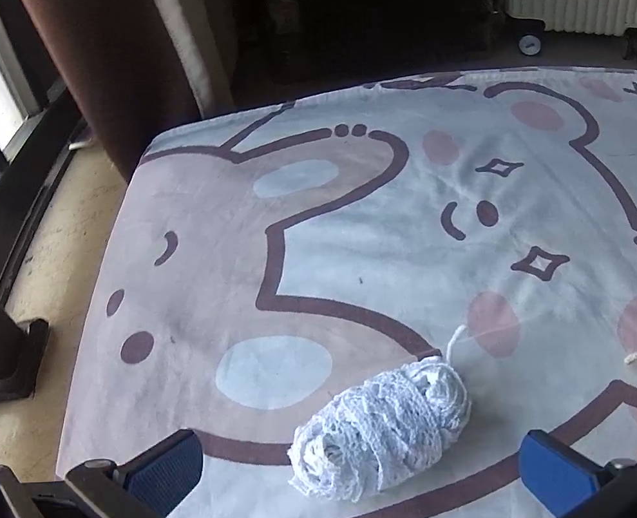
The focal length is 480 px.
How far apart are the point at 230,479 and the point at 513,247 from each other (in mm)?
208

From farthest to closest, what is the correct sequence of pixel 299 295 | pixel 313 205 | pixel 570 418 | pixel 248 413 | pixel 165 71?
1. pixel 165 71
2. pixel 313 205
3. pixel 299 295
4. pixel 248 413
5. pixel 570 418

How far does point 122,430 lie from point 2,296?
0.990ft

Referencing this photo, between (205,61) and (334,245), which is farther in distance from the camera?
(205,61)

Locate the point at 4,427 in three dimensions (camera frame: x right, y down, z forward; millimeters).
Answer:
(-267, 129, 323)

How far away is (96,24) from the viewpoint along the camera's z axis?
0.358 meters

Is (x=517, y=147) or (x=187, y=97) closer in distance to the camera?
(x=517, y=147)

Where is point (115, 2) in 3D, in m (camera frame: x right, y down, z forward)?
(-0.180, -0.230, 0.354)

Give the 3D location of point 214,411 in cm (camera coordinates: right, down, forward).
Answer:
(-5.6, 7.9, 24.1)

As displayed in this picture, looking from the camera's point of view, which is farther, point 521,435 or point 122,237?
point 122,237

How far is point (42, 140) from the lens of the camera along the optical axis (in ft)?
1.495

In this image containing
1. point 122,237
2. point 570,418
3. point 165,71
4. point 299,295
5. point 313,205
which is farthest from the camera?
point 165,71

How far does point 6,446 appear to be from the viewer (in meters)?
0.310

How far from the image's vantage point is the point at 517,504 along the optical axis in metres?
0.175

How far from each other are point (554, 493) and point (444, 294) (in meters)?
0.167

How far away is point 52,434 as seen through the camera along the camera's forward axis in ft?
1.023

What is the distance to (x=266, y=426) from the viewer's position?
0.228m

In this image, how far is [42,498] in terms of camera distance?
79 mm

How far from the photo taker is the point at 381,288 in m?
0.273

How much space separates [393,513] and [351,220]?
190 millimetres

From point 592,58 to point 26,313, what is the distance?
1085 mm

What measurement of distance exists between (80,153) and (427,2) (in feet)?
2.034

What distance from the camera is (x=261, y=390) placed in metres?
0.243
